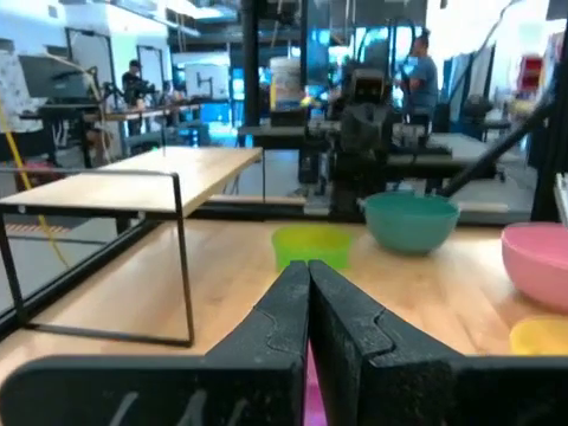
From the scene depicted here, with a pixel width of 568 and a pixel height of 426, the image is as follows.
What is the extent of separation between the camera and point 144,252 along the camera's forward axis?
62.4cm

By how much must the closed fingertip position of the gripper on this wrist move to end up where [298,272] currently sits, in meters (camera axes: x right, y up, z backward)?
(-0.004, 0.005, 0.013)

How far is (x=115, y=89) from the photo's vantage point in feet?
12.43

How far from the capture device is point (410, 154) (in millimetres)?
1073

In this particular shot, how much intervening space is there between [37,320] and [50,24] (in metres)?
4.67

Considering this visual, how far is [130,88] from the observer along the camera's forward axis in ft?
12.53

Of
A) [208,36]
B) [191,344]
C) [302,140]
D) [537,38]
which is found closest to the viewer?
[191,344]

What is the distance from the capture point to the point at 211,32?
4122 millimetres

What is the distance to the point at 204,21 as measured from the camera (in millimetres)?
4102

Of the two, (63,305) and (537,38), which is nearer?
(63,305)

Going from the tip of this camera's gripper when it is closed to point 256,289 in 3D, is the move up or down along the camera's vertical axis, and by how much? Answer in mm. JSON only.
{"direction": "down", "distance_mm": 81}

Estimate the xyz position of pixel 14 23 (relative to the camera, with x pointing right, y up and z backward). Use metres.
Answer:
(-2.751, 1.940, -3.823)

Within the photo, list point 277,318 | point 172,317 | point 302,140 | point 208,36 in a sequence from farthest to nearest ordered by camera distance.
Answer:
point 208,36
point 302,140
point 172,317
point 277,318

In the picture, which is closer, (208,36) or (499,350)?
(499,350)

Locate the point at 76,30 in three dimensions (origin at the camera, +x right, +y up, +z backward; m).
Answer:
(-2.206, 1.941, -3.998)

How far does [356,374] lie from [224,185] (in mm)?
442

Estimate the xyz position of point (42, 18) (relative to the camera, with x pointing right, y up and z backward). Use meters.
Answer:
(-2.535, 2.039, -3.929)

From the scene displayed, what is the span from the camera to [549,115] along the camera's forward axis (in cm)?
65.8

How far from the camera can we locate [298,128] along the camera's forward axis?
3.696ft

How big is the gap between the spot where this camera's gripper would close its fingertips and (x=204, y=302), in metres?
0.39

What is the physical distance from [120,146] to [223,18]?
5.711 ft

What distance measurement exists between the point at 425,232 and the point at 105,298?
1.477 feet

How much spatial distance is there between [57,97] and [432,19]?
140.95 inches

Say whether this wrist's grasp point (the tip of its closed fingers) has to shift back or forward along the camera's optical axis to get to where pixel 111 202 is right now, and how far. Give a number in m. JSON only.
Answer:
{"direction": "forward", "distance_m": 0.259}

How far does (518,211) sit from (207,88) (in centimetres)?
370.4

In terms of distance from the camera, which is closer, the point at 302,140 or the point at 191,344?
the point at 191,344

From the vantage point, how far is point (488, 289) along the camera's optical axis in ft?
1.66
